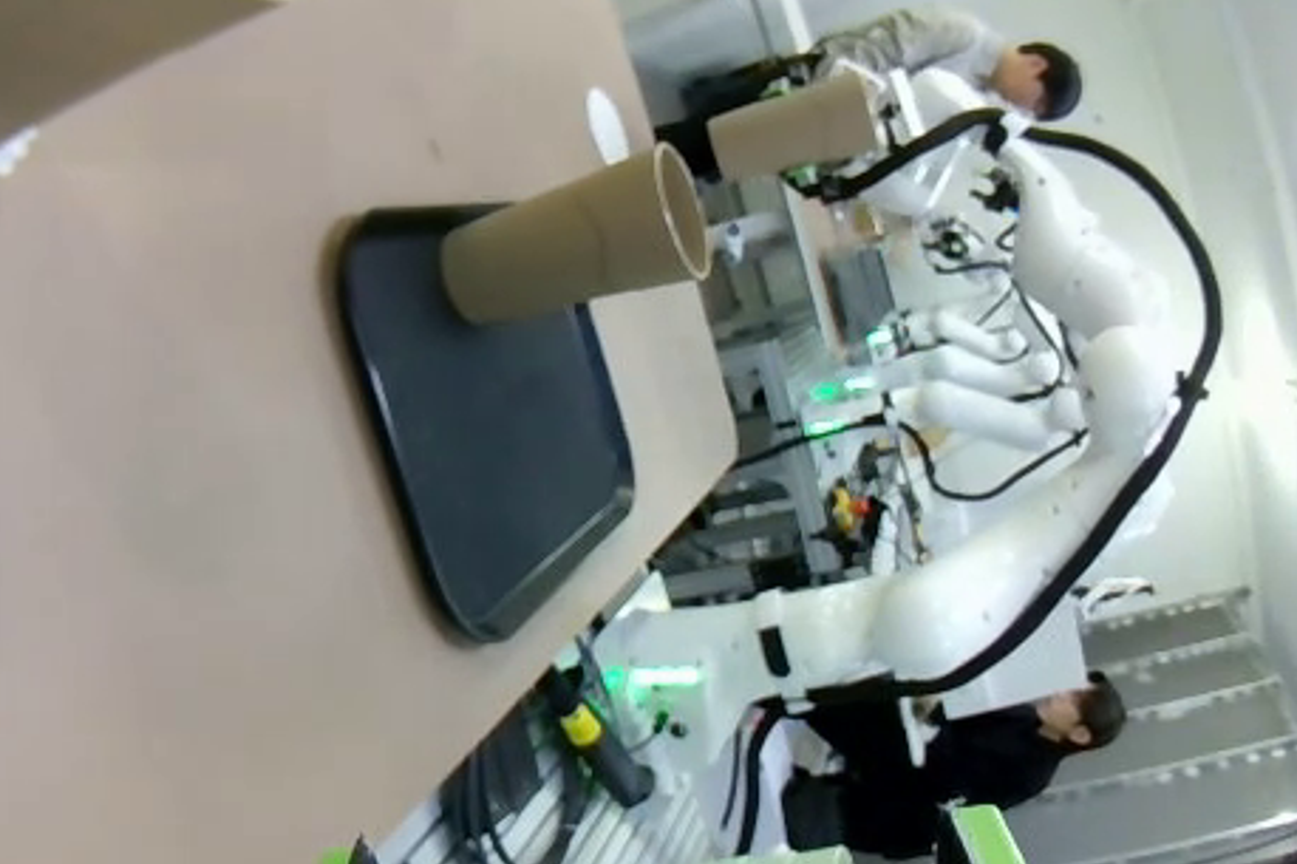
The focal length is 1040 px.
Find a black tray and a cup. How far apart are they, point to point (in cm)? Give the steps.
Black tray: at (496, 417), depth ~ 68.5 cm
Cup: at (621, 228), depth ~ 59.4 cm
Offset across the image ~ 13.4 cm
Depth offset = 68.5 - 59.4 = 9.1 cm
Distance = sqrt(offset across the image**2 + depth offset**2) = sqrt(13.4**2 + 9.1**2) = 16.2 cm
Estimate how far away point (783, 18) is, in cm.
357.9
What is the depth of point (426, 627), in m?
0.56
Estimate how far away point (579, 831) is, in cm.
97.0
